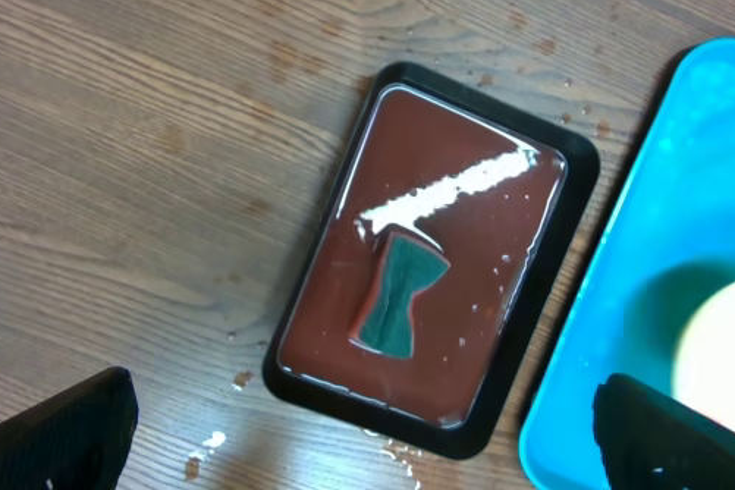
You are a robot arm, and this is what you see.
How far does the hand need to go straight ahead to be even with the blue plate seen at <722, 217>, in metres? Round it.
0.30 m along the approach axis.
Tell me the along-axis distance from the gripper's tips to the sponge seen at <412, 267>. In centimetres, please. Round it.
Looks like 27 cm.
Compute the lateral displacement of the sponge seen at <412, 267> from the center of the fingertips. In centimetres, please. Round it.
4 cm to the right.
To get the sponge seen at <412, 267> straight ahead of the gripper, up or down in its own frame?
In the gripper's own frame, the vertical direction toward the sponge seen at <412, 267> is down.
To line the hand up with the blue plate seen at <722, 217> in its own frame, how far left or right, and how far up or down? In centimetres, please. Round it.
Move 31 cm to the right and 10 cm down.
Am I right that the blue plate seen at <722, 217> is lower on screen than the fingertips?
No.
